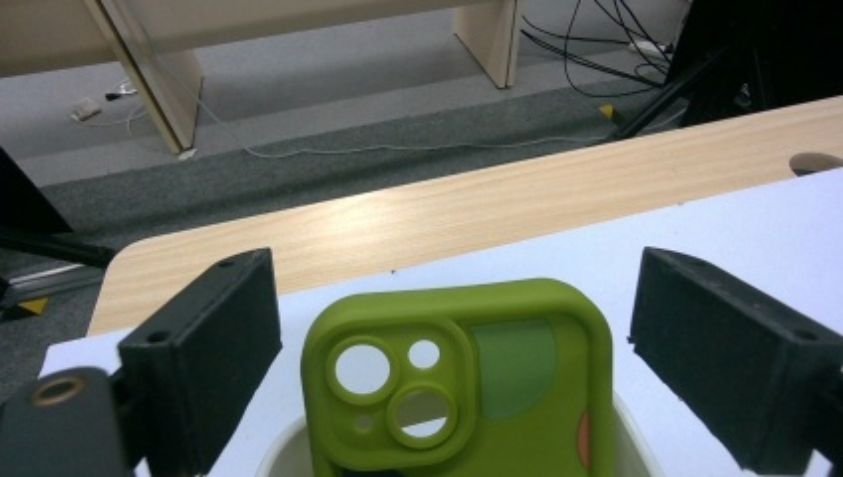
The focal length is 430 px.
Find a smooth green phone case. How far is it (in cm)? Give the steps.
Position in the image: (458, 374)
Edge pixels: (303, 377), (611, 377)
Apparent size = 611 - 303 = 308 px
Physical size ~ 7.4 cm
Depth = focal length * physical size / apparent size = 430 * 7.4 / 308 = 10.3 cm
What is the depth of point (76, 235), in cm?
128.4
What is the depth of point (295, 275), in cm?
29.9
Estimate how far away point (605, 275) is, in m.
0.264
